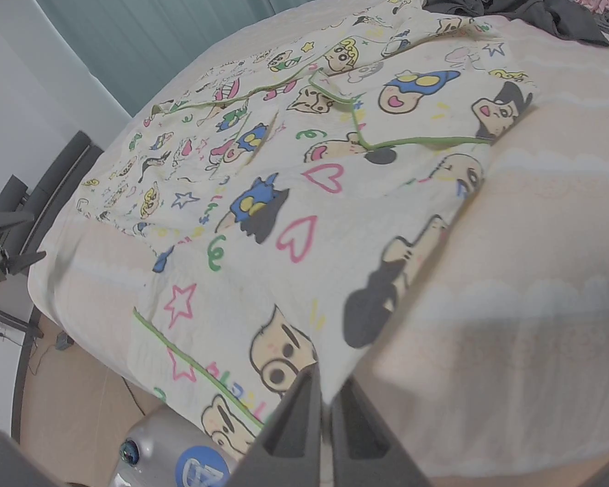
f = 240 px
Is it the surface at <445, 327> or the surface at <274, 196> that's closer to the camera?
a. the surface at <445, 327>
b. the surface at <274, 196>
Answer: a
Estimate depth: the surface at <502, 250>.
a. 13.7 centimetres
b. 8.6 centimetres
c. 5.5 centimetres
Answer: b
i need the depth for the surface at <412, 72>
a. 18.4 centimetres
b. 52.3 centimetres
c. 31.0 centimetres
Answer: a
Can you tell how far the surface at <143, 201> is from the camera?
a. 51.9 centimetres
b. 23.8 centimetres
c. 113.0 centimetres
Answer: b
